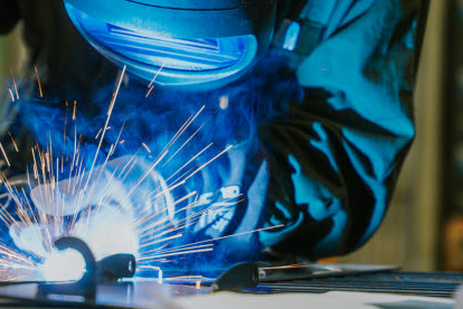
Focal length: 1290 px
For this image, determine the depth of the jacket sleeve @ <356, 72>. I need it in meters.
It's about 1.357 m away.
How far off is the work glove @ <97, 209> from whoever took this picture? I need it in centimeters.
It's about 119.7 cm away.
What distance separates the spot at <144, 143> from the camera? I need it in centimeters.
Looks like 139.3 cm.
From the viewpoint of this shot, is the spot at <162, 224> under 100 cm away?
No.
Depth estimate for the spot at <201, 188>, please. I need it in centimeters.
Estimated at 134.2 cm.
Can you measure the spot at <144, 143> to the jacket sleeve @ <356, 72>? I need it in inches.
Roughly 9.3 in in a straight line.
